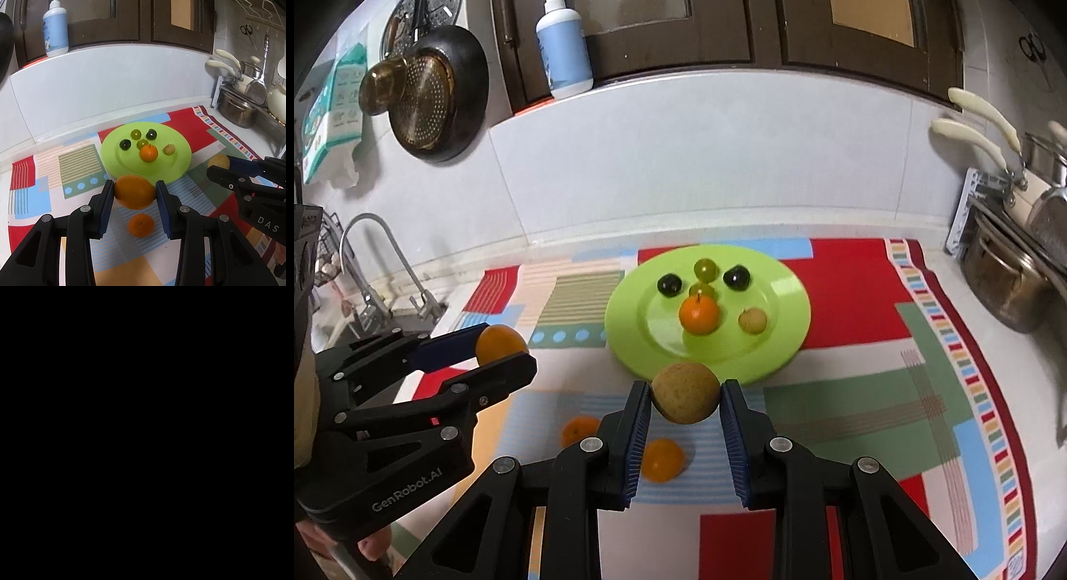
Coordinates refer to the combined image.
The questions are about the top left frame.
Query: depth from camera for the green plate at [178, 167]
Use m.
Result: Roughly 0.283 m.
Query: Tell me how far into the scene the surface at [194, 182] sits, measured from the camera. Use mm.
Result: The camera is 269 mm from the surface at [194, 182].
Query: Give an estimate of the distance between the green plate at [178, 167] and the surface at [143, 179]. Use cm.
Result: I'd say 19.4 cm.
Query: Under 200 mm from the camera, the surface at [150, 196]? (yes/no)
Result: yes
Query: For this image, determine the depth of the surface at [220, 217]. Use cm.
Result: It's roughly 6.2 cm from the lens.
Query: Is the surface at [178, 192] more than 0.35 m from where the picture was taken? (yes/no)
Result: no
